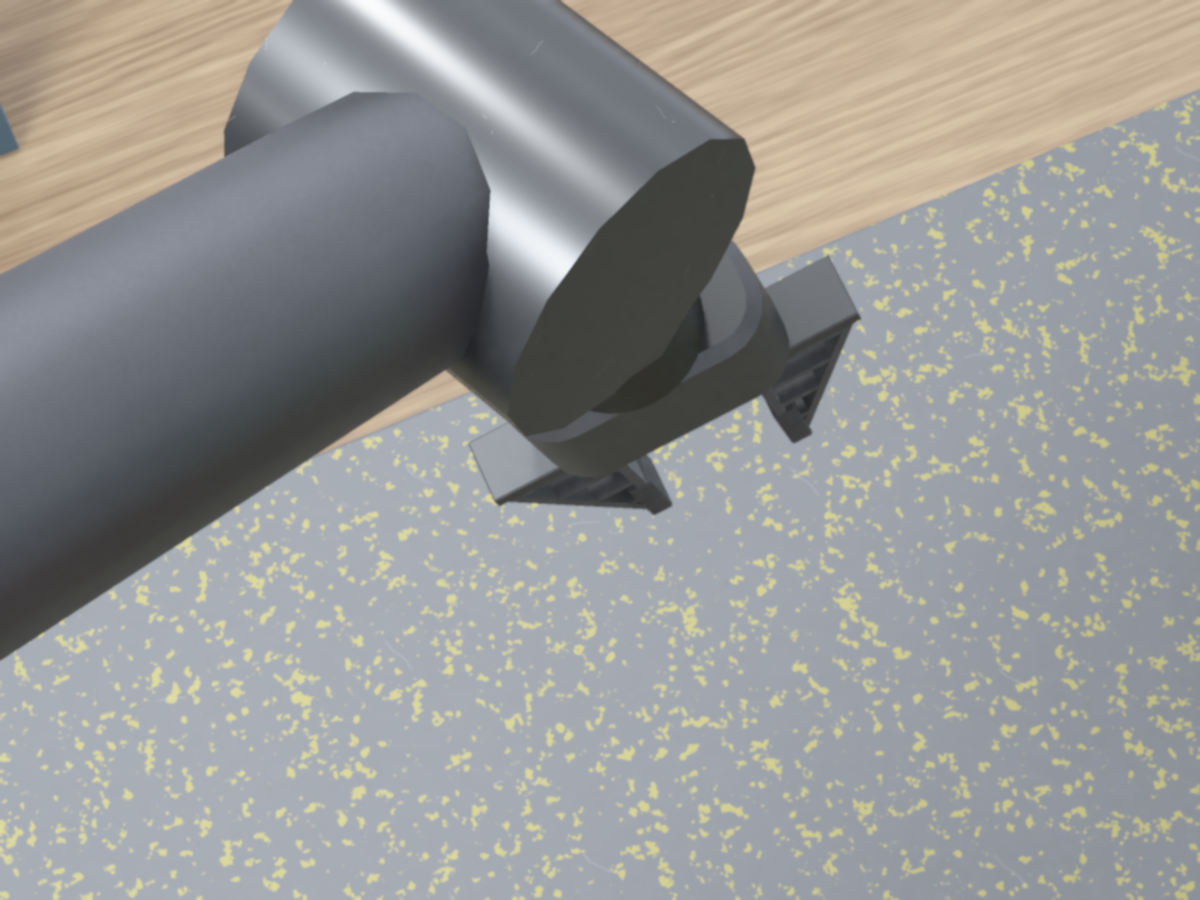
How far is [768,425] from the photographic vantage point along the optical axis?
1.078m

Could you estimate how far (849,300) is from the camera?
67.7 centimetres

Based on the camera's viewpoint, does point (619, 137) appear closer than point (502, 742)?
Yes

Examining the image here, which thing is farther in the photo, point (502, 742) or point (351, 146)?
point (502, 742)

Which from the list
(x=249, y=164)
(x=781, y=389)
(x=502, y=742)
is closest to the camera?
(x=249, y=164)

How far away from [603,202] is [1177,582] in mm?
607

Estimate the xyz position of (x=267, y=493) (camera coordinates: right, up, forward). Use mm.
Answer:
(-137, -18, 1073)

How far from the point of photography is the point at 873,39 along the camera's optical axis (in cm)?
225.8

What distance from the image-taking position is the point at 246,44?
89.70 inches

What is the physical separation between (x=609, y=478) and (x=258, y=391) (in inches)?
11.08

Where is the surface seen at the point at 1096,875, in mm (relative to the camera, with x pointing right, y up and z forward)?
(189, -162, 995)

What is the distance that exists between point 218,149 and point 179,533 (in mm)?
1819

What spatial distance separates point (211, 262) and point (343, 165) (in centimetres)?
4.0

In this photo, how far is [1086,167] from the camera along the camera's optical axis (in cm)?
112.3

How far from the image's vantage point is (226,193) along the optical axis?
0.468 m

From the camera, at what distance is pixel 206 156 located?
2.232 metres

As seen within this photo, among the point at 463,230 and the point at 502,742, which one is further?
the point at 502,742

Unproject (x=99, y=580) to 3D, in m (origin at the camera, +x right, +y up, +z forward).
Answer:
(-0.084, -0.022, 0.439)

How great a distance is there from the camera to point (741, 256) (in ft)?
2.108

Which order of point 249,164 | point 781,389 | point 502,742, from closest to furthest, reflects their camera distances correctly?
point 249,164, point 781,389, point 502,742

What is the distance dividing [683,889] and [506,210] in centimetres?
54.9

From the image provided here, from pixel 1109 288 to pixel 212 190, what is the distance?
691 millimetres

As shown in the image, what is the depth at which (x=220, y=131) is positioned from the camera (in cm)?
224.2
